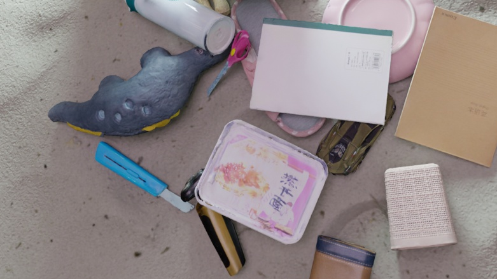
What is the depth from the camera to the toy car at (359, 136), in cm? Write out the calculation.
Opposite edges: (390, 95), (329, 171)
Real size across the line of sight ~ 15.3 cm
Size in pixels = sqrt((390 - 329)**2 + (171 - 95)**2) = 97 px
Focal length ~ 580 px
Distance from the camera = focal length * real size / size in pixels = 580 * 15.3 / 97 = 91.5 cm
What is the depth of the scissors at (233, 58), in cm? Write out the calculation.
Opposite edges: (242, 30), (208, 96)
Real size across the line of sight ~ 12.3 cm
Size in pixels = sqrt((242 - 208)**2 + (96 - 30)**2) = 74 px
Distance from the camera = focal length * real size / size in pixels = 580 * 12.3 / 74 = 96.4 cm
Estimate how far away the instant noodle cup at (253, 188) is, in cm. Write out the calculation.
Opposite edges: (209, 156), (315, 205)
Real size across the line of sight ~ 17.8 cm
Size in pixels = sqrt((315 - 209)**2 + (205 - 156)**2) = 117 px
Distance from the camera = focal length * real size / size in pixels = 580 * 17.8 / 117 = 88.2 cm
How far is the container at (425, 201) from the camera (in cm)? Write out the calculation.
Opposite edges: (413, 165), (423, 248)
Real size across the line of sight ~ 12.0 cm
Size in pixels = sqrt((423 - 413)**2 + (248 - 165)**2) = 84 px
Distance from the camera = focal length * real size / size in pixels = 580 * 12.0 / 84 = 82.9 cm
